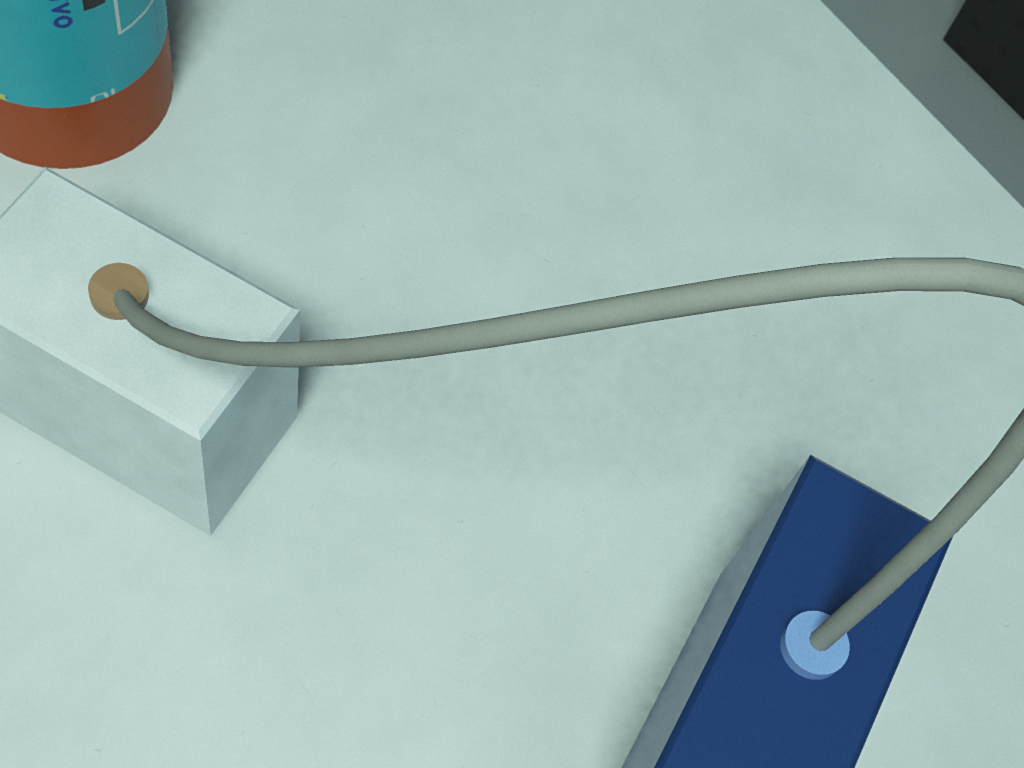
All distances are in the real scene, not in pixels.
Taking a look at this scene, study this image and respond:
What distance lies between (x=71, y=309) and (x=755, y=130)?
0.327 meters

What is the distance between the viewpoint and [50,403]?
1.675 ft

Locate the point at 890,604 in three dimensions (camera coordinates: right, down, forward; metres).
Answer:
(0.114, 0.066, 0.441)

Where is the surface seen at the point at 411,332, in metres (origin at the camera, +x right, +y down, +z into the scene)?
(-0.023, -0.012, 0.343)

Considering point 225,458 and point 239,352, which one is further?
point 225,458

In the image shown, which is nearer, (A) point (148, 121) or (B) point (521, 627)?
(B) point (521, 627)

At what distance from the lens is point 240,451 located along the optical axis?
20.27 inches

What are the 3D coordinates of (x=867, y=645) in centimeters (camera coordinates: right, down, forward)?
(10.5, 7.7, 43.4)

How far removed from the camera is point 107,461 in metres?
0.529

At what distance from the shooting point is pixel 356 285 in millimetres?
597

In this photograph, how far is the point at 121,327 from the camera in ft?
1.568

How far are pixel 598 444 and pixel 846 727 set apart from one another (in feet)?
0.607

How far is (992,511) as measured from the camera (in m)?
0.589

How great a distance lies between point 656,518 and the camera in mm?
567

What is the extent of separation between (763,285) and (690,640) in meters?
0.261

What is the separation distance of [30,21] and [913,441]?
37.6cm

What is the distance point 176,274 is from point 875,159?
33.4 centimetres

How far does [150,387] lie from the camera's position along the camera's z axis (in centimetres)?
47.0

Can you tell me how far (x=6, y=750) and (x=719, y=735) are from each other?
24.3 cm

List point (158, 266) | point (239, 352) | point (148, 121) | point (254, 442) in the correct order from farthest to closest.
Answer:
point (148, 121) → point (254, 442) → point (158, 266) → point (239, 352)

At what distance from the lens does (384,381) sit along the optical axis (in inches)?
22.76

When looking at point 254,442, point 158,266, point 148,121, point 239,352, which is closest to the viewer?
point 239,352
